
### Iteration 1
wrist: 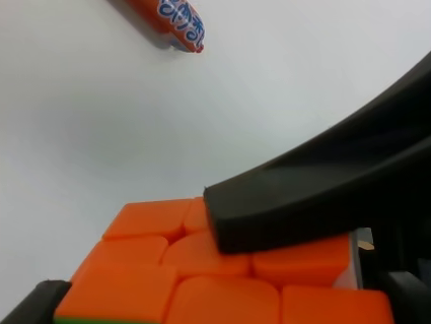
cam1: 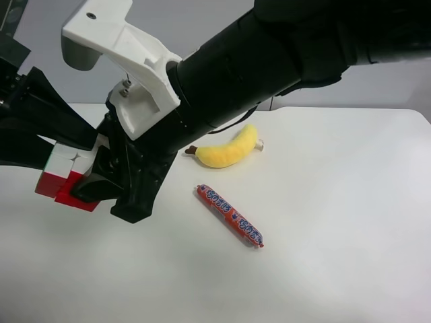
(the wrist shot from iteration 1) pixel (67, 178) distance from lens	0.391 m.
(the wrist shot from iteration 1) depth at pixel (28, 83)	0.367 m.

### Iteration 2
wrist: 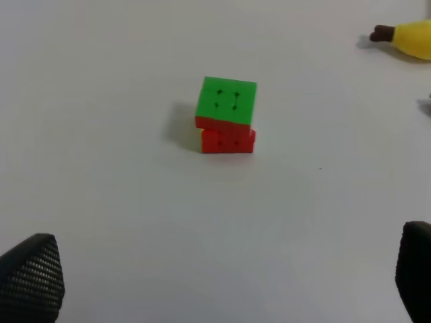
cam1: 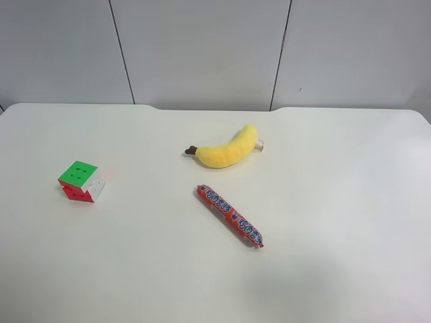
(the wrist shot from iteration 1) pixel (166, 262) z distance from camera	0.113 m.
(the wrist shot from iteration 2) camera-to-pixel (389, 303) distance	0.350 m.
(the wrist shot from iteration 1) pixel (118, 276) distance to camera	0.108 m.
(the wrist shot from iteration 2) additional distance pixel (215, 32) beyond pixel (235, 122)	0.142 m.
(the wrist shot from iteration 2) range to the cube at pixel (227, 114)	0.390 m.
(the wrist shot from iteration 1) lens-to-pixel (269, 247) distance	0.112 m.
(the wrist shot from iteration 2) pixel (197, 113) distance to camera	0.390 m.
